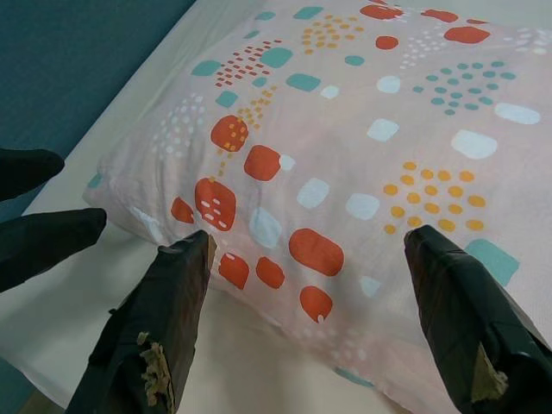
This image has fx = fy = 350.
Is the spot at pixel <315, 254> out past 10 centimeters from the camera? Yes
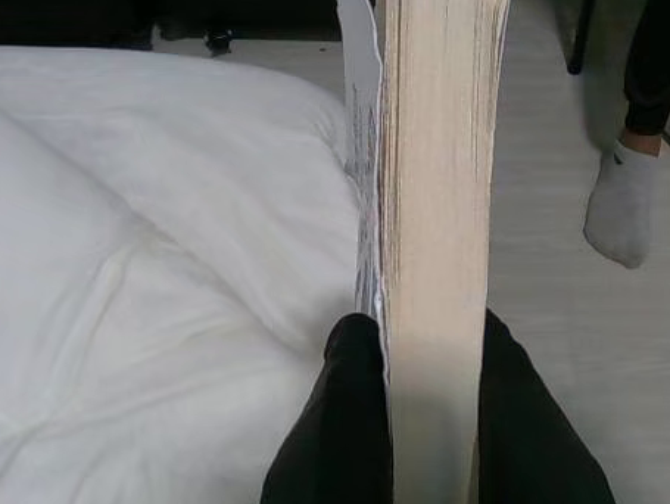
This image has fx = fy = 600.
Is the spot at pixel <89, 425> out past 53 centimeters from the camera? No
